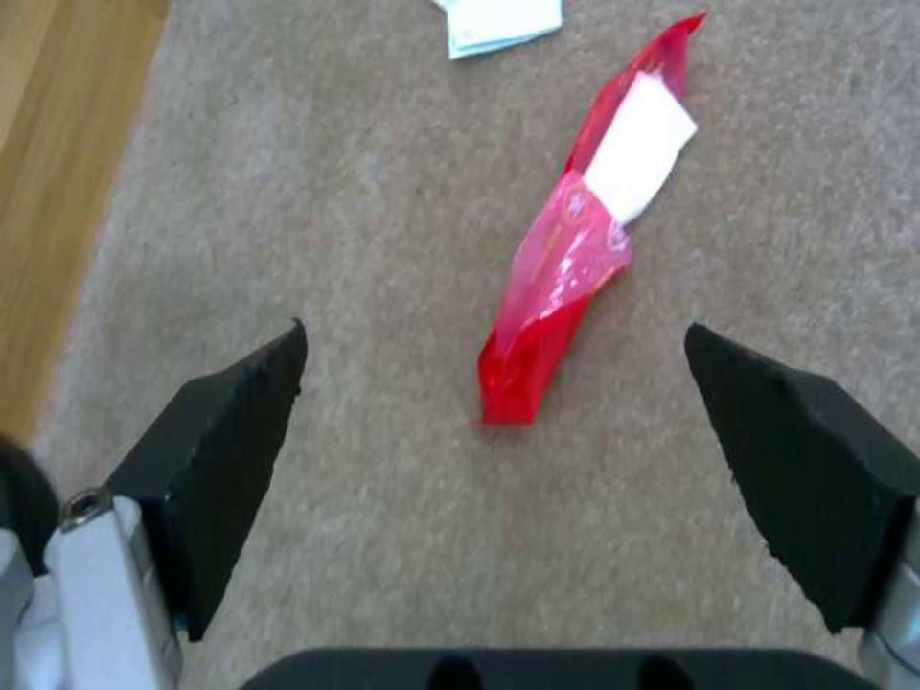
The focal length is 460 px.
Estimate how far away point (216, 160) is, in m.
0.459
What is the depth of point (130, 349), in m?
0.441
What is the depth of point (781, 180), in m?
0.279
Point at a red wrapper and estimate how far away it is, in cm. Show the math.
Position in the image: (576, 247)
Edges: (550, 197), (625, 234)
Span in pixels = sqrt((625 - 550)^2 + (234 - 197)^2) = 84 px
Actual span: about 5.3 cm
Distance = focal length * actual span / span in pixels = 460 * 5.3 / 84 = 29.0 cm
